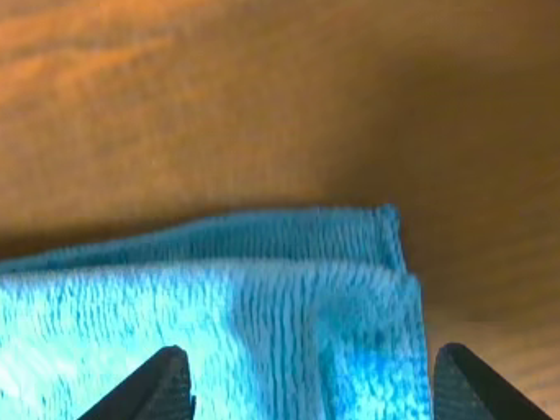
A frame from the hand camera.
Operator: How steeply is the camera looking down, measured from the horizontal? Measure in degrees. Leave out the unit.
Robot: 75
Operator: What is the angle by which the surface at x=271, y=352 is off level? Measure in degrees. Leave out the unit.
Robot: 12
